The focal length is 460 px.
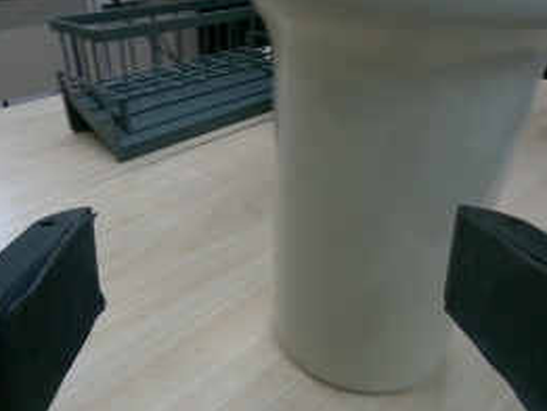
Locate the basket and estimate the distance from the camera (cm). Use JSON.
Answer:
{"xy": [160, 76], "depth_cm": 45.2}

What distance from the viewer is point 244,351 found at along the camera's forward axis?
0.202 metres

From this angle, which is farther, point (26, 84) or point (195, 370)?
point (26, 84)

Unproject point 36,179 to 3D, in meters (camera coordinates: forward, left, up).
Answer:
(0.341, 0.185, 0.020)

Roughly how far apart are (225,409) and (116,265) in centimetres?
11.3

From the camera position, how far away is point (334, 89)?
0.132 meters

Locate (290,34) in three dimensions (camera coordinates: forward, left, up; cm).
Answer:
(13.3, -0.5, 5.0)

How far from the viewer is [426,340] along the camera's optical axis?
17.7cm

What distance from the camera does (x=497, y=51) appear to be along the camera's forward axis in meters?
0.121

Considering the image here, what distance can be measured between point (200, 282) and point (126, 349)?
5.5 cm

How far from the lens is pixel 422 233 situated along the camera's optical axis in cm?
14.9

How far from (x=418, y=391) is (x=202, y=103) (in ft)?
1.056

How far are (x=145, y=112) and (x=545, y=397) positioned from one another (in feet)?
1.253

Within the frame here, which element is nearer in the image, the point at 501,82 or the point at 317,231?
the point at 501,82

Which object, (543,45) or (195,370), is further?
(195,370)

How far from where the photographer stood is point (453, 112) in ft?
0.425

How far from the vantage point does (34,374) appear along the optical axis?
0.226 feet

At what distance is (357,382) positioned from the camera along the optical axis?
0.182 metres
